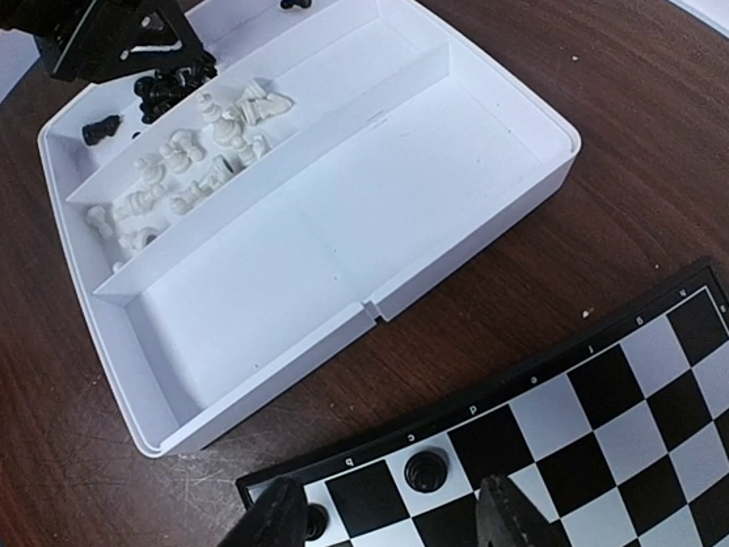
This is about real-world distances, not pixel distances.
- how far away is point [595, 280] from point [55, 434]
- 35.9 cm.
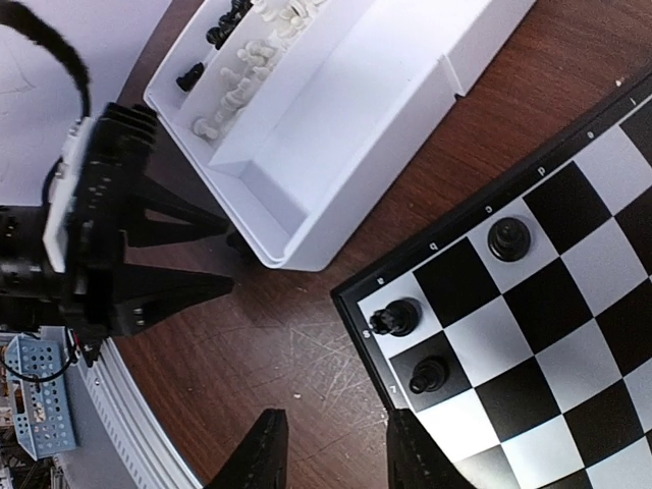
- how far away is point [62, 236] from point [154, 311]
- 7.9 cm.
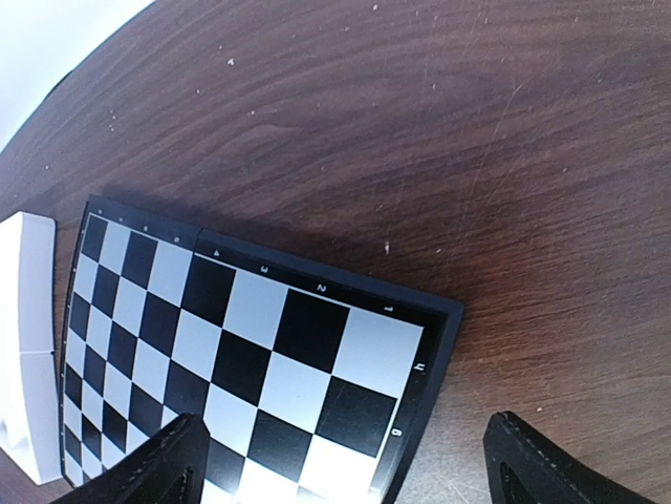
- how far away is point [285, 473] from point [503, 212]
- 16.5 cm.
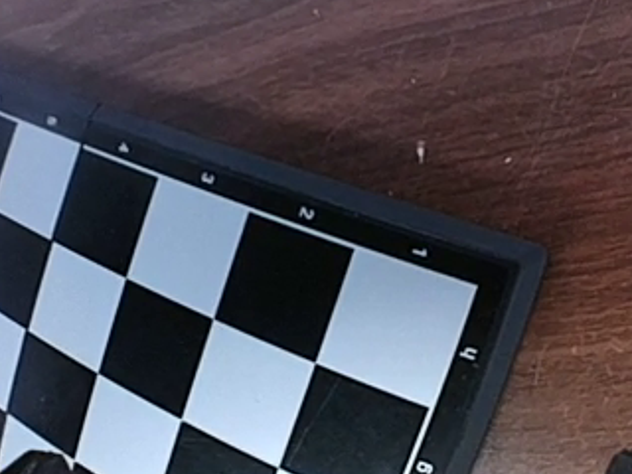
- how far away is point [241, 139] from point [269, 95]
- 1.6 cm.
